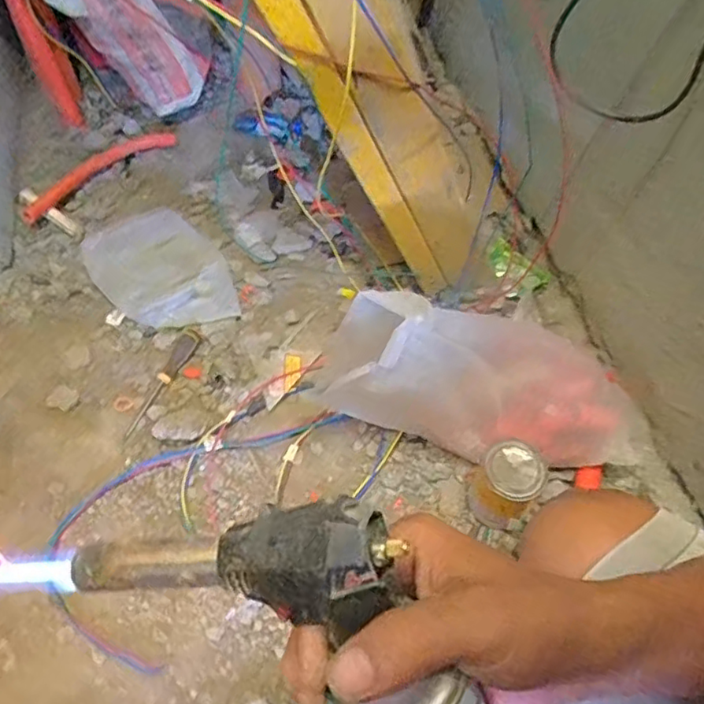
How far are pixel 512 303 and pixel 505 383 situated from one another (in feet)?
0.987

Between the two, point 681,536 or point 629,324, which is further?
point 629,324

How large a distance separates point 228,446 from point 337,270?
391 mm

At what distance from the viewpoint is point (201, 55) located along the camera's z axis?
1.312 m

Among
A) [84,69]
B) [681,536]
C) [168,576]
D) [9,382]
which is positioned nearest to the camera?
[168,576]

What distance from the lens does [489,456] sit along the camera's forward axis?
771 millimetres

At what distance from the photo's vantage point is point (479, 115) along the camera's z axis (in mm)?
1351

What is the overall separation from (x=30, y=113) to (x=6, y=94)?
2.19 inches

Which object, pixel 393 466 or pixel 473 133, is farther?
pixel 473 133

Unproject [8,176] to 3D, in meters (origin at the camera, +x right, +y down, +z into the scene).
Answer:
(-0.715, -0.366, 1.265)

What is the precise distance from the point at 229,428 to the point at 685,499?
0.628 meters

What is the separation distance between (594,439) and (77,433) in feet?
2.438

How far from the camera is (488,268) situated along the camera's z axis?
1.050 meters

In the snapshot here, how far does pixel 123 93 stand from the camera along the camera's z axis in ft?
4.535

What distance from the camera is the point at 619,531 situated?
408 millimetres

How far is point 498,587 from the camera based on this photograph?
0.246 meters

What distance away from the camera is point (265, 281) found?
43.63 inches

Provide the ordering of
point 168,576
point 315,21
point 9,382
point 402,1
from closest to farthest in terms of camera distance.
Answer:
point 168,576
point 315,21
point 9,382
point 402,1

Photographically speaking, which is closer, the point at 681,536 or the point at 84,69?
the point at 681,536

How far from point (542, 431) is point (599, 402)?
0.272 ft

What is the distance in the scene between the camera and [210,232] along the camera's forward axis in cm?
121.7

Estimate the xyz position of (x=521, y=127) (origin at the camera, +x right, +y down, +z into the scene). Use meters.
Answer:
(0.258, -0.342, 0.926)

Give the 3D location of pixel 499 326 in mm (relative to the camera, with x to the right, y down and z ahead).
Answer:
(185, -32, 762)
